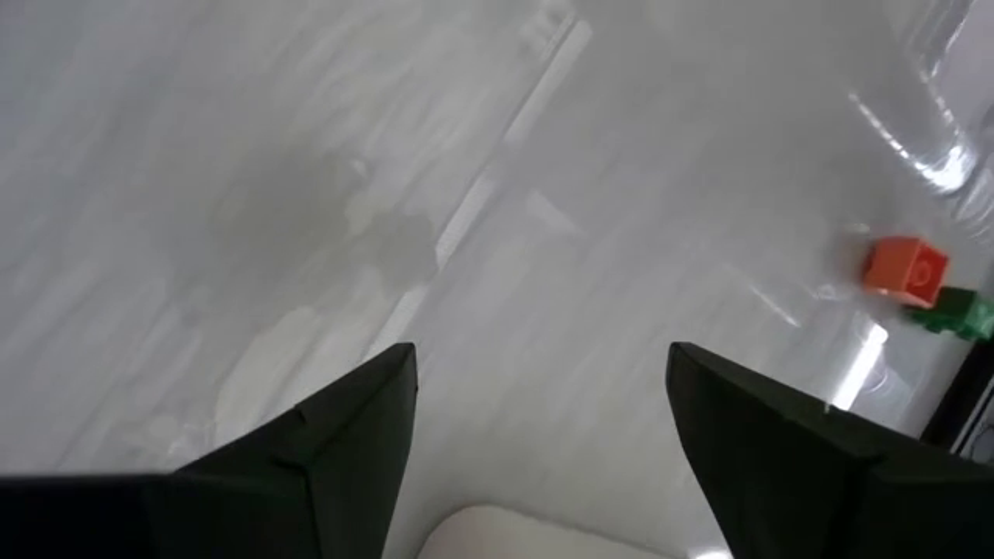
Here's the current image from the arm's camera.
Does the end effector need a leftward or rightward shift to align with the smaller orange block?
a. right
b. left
a
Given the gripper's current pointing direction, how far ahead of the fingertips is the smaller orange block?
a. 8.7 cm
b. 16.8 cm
b
